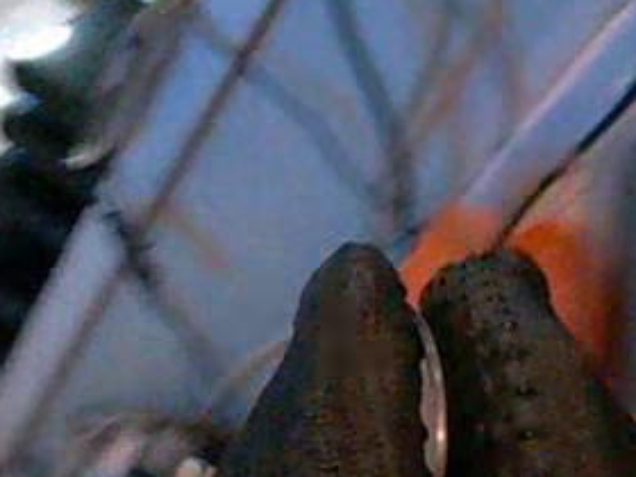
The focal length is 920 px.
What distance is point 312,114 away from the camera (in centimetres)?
56.5

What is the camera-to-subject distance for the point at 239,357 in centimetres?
72.7

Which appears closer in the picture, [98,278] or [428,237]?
[428,237]

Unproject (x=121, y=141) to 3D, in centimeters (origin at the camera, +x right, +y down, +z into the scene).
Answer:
(-12.8, -6.3, 60.3)

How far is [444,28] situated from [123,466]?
17.17 inches

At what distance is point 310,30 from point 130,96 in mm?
116

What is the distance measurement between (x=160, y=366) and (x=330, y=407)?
2.362 feet

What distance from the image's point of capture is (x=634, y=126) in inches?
18.13

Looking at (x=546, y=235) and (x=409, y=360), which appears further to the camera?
(x=546, y=235)

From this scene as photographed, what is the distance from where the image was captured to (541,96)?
0.517 metres

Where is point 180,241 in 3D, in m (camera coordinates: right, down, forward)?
(-0.099, 0.002, 0.670)

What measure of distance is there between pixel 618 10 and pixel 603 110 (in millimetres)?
55

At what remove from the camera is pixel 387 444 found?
0.222ft

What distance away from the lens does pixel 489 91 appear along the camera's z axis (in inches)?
20.68

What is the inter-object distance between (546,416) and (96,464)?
73.6 cm

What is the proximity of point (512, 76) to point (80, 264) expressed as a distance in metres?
0.366

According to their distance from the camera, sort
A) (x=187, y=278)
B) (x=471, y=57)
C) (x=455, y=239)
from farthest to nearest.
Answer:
(x=187, y=278)
(x=471, y=57)
(x=455, y=239)

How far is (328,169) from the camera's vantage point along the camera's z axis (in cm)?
58.5

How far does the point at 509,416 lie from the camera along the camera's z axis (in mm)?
70

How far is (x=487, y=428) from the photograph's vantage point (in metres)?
0.071

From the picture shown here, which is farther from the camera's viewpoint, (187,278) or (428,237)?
(187,278)

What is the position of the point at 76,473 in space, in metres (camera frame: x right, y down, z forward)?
(-0.214, 0.208, 0.823)

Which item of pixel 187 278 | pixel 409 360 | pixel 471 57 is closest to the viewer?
pixel 409 360
